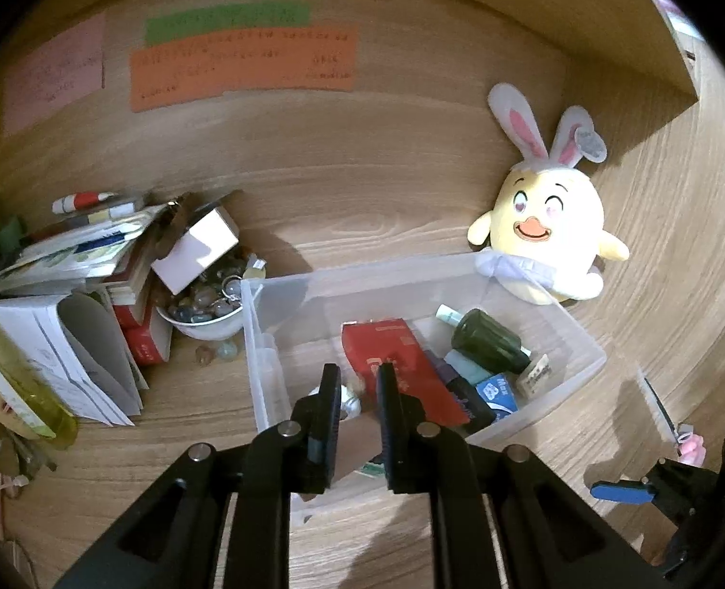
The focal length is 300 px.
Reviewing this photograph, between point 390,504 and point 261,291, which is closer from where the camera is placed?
point 390,504

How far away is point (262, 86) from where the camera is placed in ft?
0.66

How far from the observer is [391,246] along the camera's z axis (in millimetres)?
367

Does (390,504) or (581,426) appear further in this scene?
(581,426)

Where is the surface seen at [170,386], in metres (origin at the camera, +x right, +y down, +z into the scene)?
(-0.170, 0.081, 0.211)

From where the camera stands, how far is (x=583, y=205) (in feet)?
0.82

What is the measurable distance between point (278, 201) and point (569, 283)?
316 millimetres

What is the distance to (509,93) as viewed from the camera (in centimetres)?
25.4

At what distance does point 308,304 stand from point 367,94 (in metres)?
0.21

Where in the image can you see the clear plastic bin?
(587, 338)

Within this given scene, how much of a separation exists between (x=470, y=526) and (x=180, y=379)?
0.26 metres

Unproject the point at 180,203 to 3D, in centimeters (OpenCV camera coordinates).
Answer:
(-14.5, -7.3, 19.5)

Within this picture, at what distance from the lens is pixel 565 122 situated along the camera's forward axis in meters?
0.27

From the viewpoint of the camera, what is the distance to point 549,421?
21.2cm

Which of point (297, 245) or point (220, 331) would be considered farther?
point (297, 245)

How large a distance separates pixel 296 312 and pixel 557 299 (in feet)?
0.94

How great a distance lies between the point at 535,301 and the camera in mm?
252

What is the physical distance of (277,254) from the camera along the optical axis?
12.40 inches
